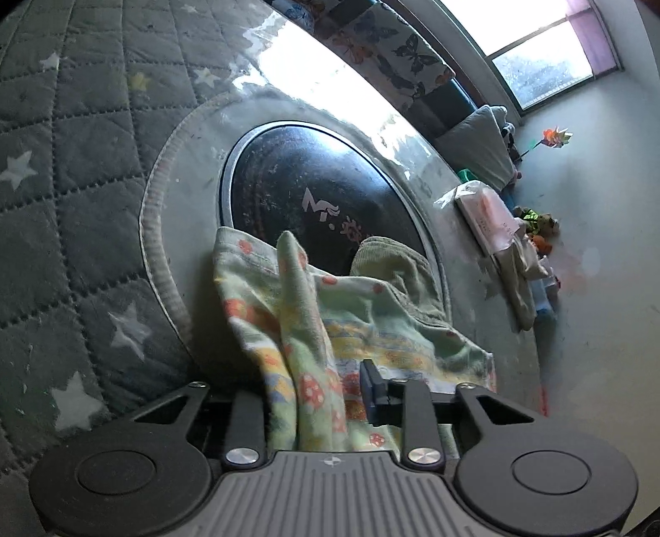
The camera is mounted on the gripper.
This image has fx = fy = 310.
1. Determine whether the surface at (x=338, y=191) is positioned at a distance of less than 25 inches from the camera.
yep
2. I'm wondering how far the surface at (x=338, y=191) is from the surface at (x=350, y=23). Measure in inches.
61.8 inches
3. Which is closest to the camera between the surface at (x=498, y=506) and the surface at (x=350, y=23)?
the surface at (x=498, y=506)
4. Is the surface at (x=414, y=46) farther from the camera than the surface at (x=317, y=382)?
yep
